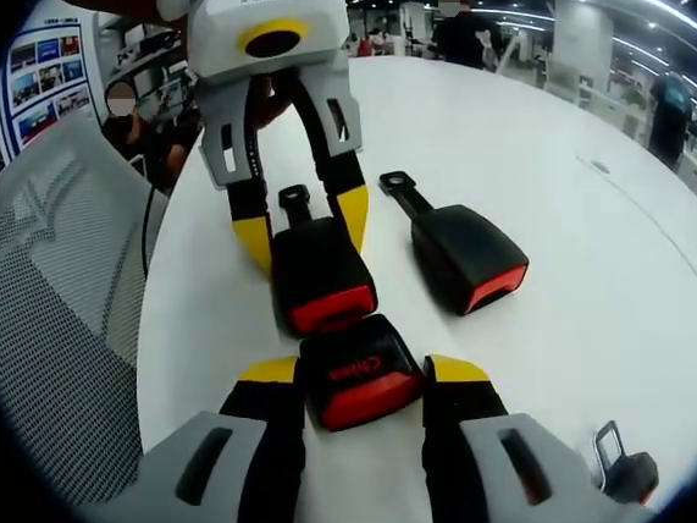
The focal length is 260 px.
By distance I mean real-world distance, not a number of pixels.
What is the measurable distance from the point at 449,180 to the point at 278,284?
0.636ft

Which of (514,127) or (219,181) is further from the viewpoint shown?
(514,127)

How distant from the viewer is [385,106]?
1.406 feet

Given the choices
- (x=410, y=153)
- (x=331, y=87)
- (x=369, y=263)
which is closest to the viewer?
(x=331, y=87)

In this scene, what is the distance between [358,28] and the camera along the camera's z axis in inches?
158.51

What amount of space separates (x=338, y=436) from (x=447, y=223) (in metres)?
0.138

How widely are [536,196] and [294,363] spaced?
0.868 feet

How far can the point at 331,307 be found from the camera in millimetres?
125

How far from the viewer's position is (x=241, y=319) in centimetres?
15.4

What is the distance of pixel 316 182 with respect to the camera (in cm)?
25.2

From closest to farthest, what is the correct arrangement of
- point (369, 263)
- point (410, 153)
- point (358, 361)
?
point (358, 361), point (369, 263), point (410, 153)

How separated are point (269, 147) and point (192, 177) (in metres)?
0.124

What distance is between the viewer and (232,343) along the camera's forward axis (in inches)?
5.60

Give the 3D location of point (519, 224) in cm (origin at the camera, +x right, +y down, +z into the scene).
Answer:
(14.6, -3.0, 18.5)

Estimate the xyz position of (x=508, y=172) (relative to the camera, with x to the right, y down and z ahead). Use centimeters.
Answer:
(18.1, -9.8, 24.0)

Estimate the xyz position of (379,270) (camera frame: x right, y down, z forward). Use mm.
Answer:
(20, 6, 170)

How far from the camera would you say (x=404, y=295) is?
15.5 cm

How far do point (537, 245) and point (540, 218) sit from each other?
4.0cm

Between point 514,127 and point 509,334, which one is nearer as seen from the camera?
point 509,334

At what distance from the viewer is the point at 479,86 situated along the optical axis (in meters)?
0.593

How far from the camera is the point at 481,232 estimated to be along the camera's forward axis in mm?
143

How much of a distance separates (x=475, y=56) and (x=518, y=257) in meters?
1.548

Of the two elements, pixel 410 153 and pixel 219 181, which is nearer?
pixel 219 181
